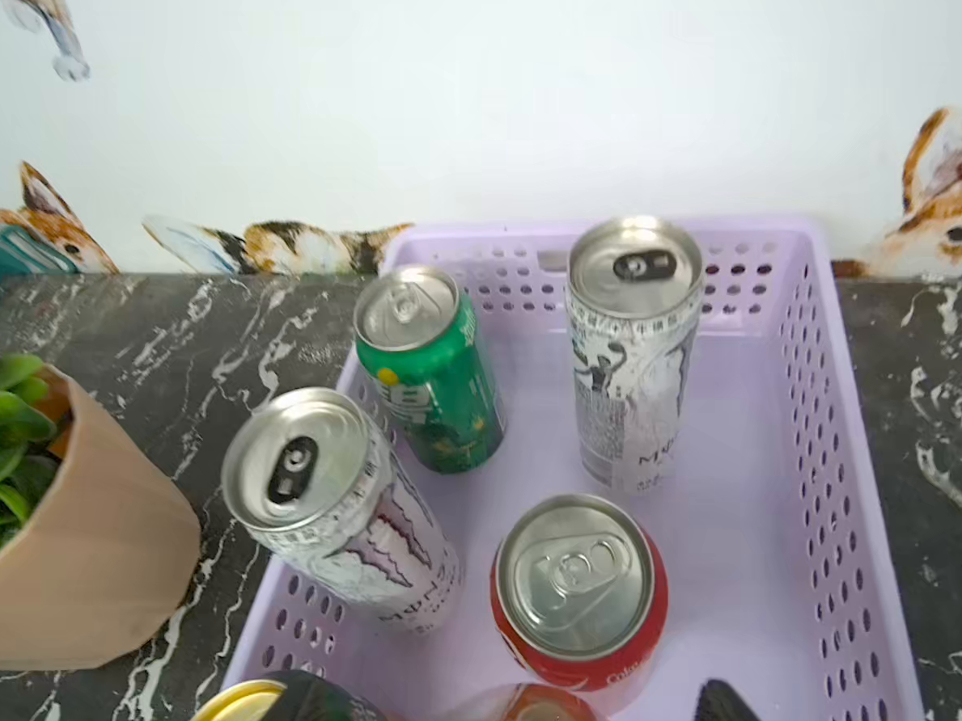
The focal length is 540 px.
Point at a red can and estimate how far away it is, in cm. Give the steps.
Position in the image: (578, 582)
Opposite edges: (497, 550), (661, 634)
Size in the image = √((661 − 497)² + (634 − 550)²) = 184 px
Actual size ≈ 6.2 cm
Distance = focal length × actual size / size in the image = 540 × 6.2 / 184 = 18.2 cm
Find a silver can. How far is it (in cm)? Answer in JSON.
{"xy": [325, 501], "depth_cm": 18.7}
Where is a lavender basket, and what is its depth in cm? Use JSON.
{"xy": [762, 518], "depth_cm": 30.0}
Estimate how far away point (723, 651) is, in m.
0.27
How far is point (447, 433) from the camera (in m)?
0.31
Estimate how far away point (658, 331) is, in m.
0.21
